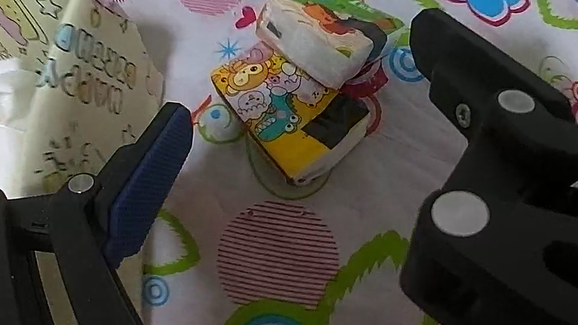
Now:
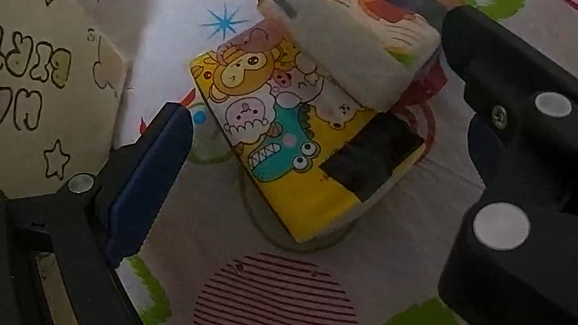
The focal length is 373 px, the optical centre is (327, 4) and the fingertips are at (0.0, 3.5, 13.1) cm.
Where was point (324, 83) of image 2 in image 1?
[302, 79]
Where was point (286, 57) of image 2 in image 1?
[275, 65]
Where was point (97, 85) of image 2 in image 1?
[148, 92]
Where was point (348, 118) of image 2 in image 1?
[318, 99]
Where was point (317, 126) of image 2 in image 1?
[298, 106]
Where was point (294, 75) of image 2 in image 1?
[281, 76]
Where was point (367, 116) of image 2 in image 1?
[331, 96]
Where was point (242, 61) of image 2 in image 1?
[246, 70]
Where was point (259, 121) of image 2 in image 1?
[260, 104]
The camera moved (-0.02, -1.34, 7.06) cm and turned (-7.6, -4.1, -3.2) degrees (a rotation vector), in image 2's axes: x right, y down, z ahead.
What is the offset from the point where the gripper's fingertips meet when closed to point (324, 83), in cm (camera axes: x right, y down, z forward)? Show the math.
In image 1: (302, 79)
Lens distortion: small
Without the rotation = (302, 79) rotated by (7.6, 4.1, 3.2) degrees = (326, 28)
Shift in y = 28 − 83 = -55 px
Pixels from centre = 28 − 4 = 24 px
Depth = (focal length × move down − pixels from centre × move ahead) / shift = (373 × (-1.34) − 24 × 7.06) / (-55) = (-499.82 − 169.44) / (-55) = -669.26 / (-55) = 12.2 cm
Right of the camera = (x − centre x) × depth / focal length = (324 − 327) × 12.2 / 373 = -0.1 cm
Down from the camera = (y − centre y) × depth / focal length = (83 − 4) × 12.2 / 373 = 2.6 cm
From the fingertips = (right, down, depth) − fingertips = (-0.1, 2.6, 12.2) − (0.0, 3.5, 13.1) = (-0.1, -0.9, -0.9) cm
If I closed now, would that point be between the fingertips? maybe
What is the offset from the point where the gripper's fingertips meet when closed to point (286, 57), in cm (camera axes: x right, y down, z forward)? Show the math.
In image 1: (275, 65)
Lens distortion: small
Without the rotation = (275, 65) rotated by (7.6, 4.1, 3.2) degrees = (301, 13)
Shift in y = 13 − 57 = -44 px
Pixels from centre = 13 − 4 = 9 px
Depth = (focal length × move down − pixels from centre × move ahead) / shift = (373 × (-1.34) − 9 × 7.06) / (-44) = (-499.82 − 63.54) / (-44) = -563.36 / (-44) = 12.8 cm
Right of the camera = (x − centre x) × depth / focal length = (286 − 327) × 12.8 / 373 = -1.4 cm
Down from the camera = (y − centre y) × depth / focal length = (57 − 4) × 12.8 / 373 = 1.8 cm
From the fingertips = (right, down, depth) − fingertips = (-1.4, 1.8, 12.8) − (0.0, 3.5, 13.1) = (-1.4, -1.7, -0.3) cm
If I closed now, would that point be between the fingertips? maybe
